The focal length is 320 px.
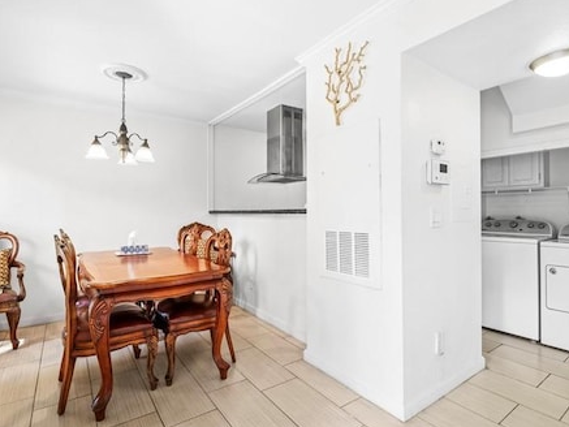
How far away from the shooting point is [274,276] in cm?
324

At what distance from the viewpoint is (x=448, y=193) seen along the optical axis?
6.75 feet

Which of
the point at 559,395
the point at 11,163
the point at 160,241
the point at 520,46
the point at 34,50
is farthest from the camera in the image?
the point at 160,241

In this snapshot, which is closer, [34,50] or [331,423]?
[331,423]

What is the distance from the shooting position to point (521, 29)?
1.54 meters

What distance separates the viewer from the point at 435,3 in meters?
1.60

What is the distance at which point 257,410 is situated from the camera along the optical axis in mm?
1861

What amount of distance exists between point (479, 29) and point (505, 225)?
93.3 inches

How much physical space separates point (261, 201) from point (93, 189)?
7.53 feet

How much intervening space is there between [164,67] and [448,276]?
8.74 feet

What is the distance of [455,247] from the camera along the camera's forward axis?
2.10 m

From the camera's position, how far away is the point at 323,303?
233cm

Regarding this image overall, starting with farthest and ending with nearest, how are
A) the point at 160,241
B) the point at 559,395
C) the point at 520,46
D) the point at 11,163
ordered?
the point at 160,241 > the point at 11,163 > the point at 559,395 > the point at 520,46

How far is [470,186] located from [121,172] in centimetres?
350

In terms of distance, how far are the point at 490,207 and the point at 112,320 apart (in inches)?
148

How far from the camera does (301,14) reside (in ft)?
6.39

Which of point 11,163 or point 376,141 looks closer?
point 376,141

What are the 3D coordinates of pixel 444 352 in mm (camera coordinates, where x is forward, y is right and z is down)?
(2038, 999, 863)

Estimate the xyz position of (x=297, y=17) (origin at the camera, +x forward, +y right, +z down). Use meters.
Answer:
(1.98, 0.08, -1.21)

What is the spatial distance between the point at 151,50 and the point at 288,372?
2.55 m

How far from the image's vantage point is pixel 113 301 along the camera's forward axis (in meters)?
1.78

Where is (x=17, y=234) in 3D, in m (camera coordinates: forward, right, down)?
(3.20, -2.63, 0.21)
